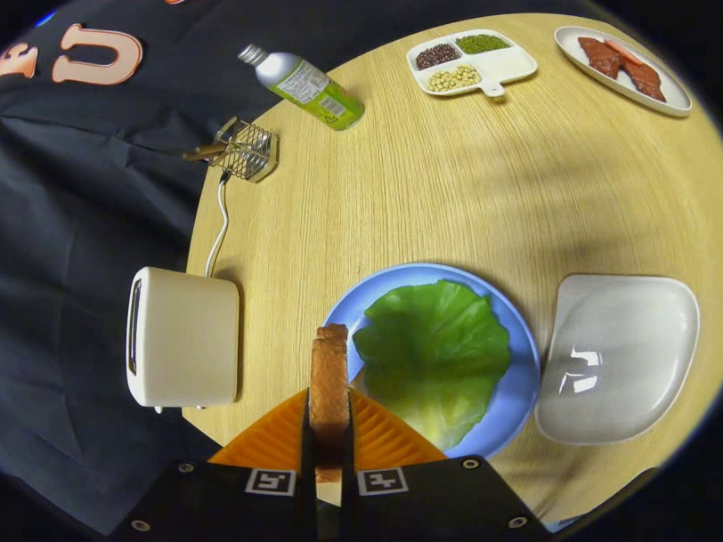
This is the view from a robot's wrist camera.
[INFO] farthest of the spot at 304,85 and the spot at 179,451: the spot at 179,451
[INFO] depth of the toasted slice: 11.3 cm
[INFO] viewer distance to the spot at 523,104: 22.7 cm
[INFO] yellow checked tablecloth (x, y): not visible
[INFO] the broad green leaf distance from lens: 22.6 cm
